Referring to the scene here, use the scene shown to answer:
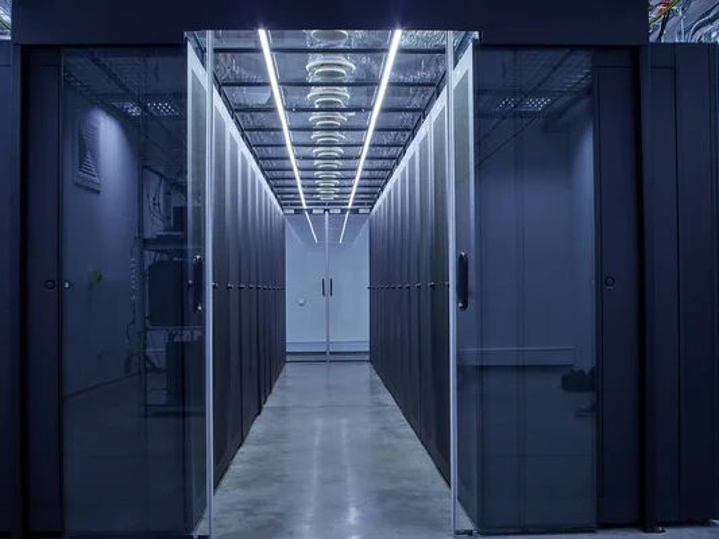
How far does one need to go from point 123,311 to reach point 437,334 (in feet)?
7.69

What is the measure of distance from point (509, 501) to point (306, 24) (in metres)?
2.55

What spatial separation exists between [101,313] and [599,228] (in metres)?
2.55

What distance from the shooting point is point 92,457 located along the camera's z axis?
358 cm

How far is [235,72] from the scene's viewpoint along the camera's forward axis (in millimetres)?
5505

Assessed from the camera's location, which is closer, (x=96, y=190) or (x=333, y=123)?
(x=96, y=190)

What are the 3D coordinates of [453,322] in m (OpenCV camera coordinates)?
(0.51, 0.29, 3.95)

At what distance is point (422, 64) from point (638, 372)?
2.86 meters

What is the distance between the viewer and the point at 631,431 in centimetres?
375

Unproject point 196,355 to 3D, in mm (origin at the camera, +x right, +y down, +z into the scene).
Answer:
(-836, 439, 3748)

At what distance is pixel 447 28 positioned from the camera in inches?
140

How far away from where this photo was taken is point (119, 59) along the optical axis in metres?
3.64

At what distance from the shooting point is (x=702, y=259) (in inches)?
151

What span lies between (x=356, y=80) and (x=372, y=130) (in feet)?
5.03

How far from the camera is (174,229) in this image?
146 inches

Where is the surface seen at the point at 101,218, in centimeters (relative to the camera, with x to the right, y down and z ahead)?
(-128, -25, 363)

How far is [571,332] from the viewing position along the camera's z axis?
3.78 m

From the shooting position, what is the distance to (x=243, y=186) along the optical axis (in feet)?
21.2

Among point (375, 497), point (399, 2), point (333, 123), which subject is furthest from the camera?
point (333, 123)

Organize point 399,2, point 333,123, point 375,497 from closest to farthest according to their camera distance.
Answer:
point 399,2
point 375,497
point 333,123

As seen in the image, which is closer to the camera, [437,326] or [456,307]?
[456,307]

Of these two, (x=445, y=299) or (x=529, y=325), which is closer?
(x=529, y=325)

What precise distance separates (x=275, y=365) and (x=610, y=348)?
727 centimetres
